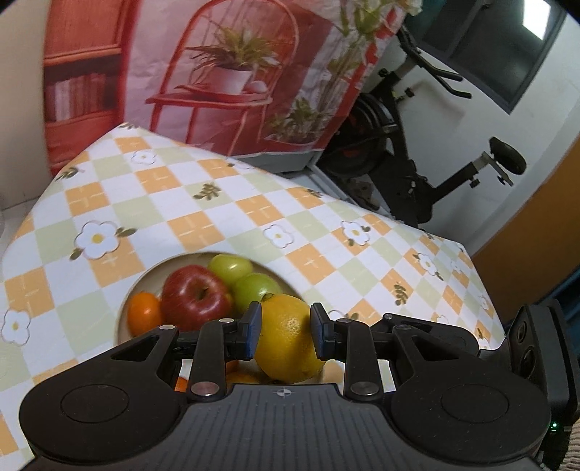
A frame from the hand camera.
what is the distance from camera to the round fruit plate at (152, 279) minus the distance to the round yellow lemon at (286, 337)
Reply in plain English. The round fruit plate at (152, 279) is more remote from the camera than the round yellow lemon at (286, 337) by 81 mm.
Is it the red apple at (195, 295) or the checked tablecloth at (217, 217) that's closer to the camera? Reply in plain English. In the depth comparison of the red apple at (195, 295) and the checked tablecloth at (217, 217), the closer one is the red apple.
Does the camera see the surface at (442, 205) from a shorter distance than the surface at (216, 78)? no
